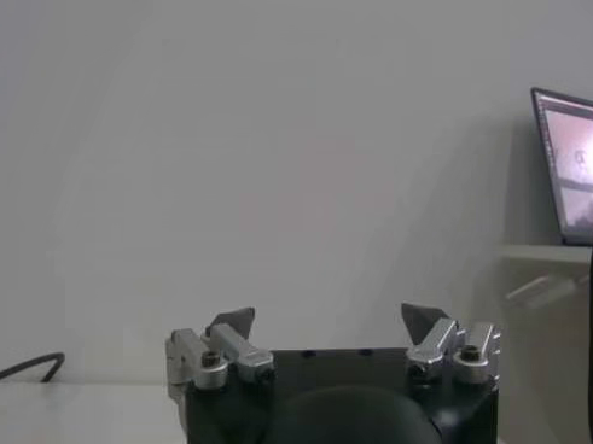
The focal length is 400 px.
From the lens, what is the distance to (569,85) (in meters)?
0.68

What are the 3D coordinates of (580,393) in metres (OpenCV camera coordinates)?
(0.491, 0.298, 0.650)

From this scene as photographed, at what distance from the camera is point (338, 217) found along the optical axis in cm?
58.0

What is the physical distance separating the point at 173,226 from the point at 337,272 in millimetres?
236

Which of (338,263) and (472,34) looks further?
(472,34)

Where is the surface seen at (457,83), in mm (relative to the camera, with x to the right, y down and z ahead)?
(260, -223, 629)

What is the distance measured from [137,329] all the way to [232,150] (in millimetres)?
267

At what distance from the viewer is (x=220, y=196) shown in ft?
1.79

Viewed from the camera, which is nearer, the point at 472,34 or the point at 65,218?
the point at 65,218

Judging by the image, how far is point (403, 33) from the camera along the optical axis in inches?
24.04

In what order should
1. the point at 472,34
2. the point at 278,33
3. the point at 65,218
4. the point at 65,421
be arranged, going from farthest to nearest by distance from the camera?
1. the point at 472,34
2. the point at 278,33
3. the point at 65,218
4. the point at 65,421

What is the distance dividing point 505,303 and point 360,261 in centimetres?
26.6

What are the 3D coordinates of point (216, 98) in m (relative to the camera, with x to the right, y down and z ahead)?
(-0.107, -0.167, 0.548)

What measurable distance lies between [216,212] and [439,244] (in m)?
0.34

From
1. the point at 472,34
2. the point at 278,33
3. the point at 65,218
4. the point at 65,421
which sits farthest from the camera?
the point at 472,34

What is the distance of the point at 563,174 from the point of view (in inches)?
22.82

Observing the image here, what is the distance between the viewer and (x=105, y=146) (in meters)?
0.52

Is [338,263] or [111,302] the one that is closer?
[111,302]

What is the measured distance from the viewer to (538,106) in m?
0.61

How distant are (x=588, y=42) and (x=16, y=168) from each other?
3.054 ft

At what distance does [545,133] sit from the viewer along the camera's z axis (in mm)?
598

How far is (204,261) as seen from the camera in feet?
1.77

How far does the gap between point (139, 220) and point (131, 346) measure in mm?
163
